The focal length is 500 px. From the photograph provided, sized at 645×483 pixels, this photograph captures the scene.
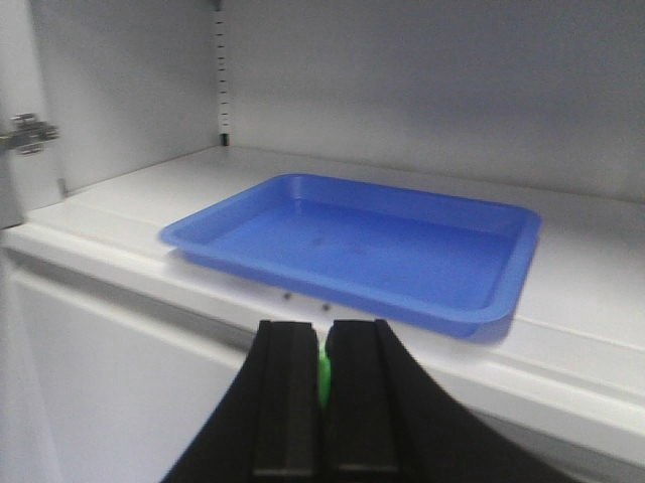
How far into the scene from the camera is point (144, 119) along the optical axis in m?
0.80

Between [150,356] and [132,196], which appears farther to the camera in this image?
[132,196]

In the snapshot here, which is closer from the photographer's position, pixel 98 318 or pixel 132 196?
pixel 98 318

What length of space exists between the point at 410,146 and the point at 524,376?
49.6 centimetres

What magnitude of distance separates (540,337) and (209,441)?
1.169ft

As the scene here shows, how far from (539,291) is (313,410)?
404 mm

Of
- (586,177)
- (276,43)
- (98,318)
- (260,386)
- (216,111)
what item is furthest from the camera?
(216,111)

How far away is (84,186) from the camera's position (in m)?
0.72

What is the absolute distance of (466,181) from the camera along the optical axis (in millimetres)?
743

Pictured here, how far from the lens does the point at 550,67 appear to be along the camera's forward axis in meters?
0.65

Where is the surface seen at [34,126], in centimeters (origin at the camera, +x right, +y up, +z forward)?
(-33.8, 11.9, 59.4)

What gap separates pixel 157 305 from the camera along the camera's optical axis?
0.51 m

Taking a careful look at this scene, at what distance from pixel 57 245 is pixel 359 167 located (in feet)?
1.49

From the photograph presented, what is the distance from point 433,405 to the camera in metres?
0.08

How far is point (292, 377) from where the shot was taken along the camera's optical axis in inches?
3.70

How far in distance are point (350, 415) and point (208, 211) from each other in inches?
18.59

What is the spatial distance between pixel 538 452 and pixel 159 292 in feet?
1.13

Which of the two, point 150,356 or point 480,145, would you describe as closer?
point 150,356

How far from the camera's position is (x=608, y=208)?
0.63 meters

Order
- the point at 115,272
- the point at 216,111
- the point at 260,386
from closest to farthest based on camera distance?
the point at 260,386
the point at 115,272
the point at 216,111

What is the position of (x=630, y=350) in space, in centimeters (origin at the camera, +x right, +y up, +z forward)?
(22.3, -9.0, 36.3)

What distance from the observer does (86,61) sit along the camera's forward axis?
0.68 m

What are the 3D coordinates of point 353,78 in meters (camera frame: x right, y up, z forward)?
(0.051, 0.235, 0.793)
